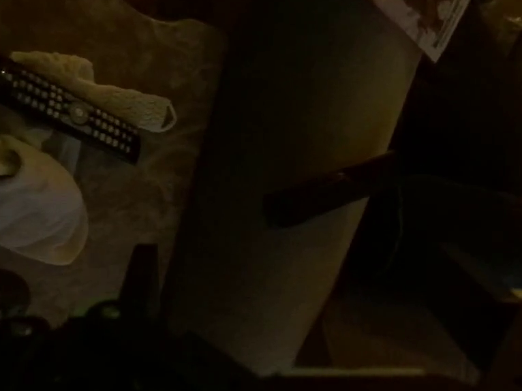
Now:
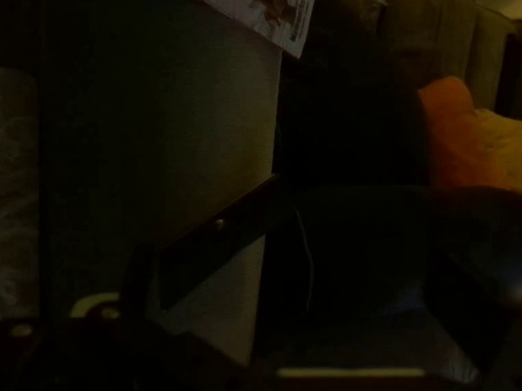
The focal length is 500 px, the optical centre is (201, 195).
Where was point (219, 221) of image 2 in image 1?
[340, 174]
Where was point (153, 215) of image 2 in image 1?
[293, 157]
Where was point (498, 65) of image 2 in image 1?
out of view
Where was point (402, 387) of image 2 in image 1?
on the gripper
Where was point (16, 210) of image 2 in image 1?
[189, 132]
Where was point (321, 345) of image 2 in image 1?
[389, 302]
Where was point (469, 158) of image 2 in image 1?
out of view
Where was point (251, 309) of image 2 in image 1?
[343, 253]
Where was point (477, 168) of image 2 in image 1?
out of view
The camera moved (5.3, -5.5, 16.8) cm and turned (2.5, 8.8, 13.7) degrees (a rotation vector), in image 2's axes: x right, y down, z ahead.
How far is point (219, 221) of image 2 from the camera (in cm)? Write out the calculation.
In image 1: (340, 174)
Lens distortion: small
With the camera's turn undone = (340, 174) rotated by (-2.5, -8.8, -13.7) degrees = (255, 174)
Parallax in y = 174 - 221 = -47 px
Pixels from centre = 174 - 195 = -21 px
Depth = (focal length * move down - pixels from centre * move ahead) / parallax = (500 * (-5.5) - (-21) * 16.8) / (-47) = (-2750 - (-352.8)) / (-47) = -2397.2 / (-47) = 51.0 cm
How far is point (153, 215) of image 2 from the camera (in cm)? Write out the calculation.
In image 1: (293, 157)
Lens distortion: small
With the camera's turn undone = (293, 157) rotated by (-2.5, -8.8, -13.7) degrees = (207, 168)
Parallax in x = 207 - 153 = 54 px
Pixels from centre = 207 - 201 = 6 px
Depth = (focal length * move right - pixels from centre * move ahead) / parallax = (500 * 5.3 - 6 * 16.8) / 54 = (2650 - 100.8) / 54 = 2549.2 / 54 = 47.2 cm
